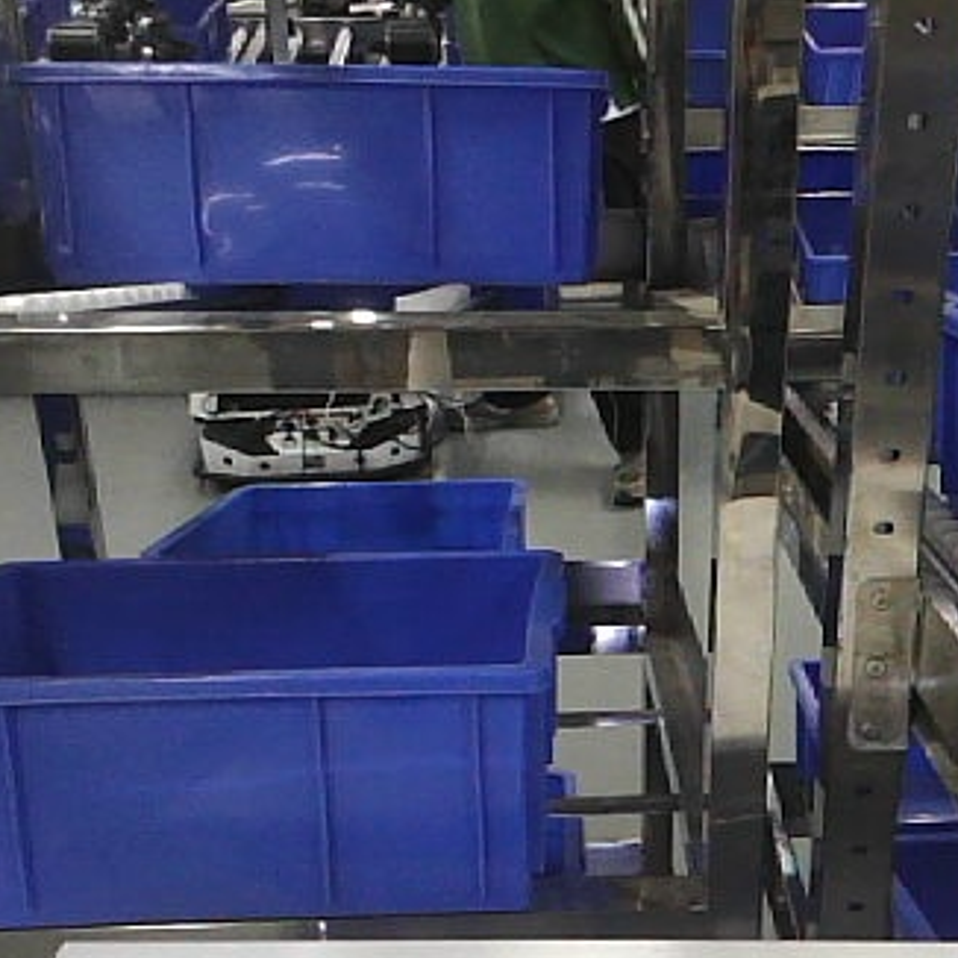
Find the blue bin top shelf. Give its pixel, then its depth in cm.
(145, 171), 119.3 cm
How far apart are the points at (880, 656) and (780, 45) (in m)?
0.384
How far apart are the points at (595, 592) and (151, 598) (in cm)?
58.5
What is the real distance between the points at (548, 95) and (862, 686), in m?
0.567
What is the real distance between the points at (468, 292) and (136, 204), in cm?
28.7
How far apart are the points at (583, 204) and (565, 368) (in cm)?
44.2
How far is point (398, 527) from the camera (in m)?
1.642
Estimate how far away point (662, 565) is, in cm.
173.4
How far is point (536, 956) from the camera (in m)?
0.850
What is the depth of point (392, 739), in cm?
92.4
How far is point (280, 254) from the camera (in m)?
1.184
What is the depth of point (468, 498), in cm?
164.6
